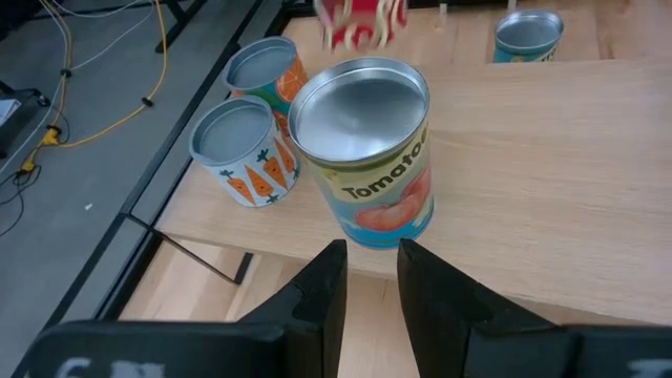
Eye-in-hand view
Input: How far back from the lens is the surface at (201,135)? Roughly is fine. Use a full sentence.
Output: Looking through the camera, the surface at (201,135) is about 25 cm away.
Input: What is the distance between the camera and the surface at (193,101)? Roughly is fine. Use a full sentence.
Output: From the viewpoint of this photo, the surface at (193,101) is 223 cm away.
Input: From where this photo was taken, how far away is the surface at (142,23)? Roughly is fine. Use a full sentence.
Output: The range from the camera to the surface at (142,23) is 314 cm.
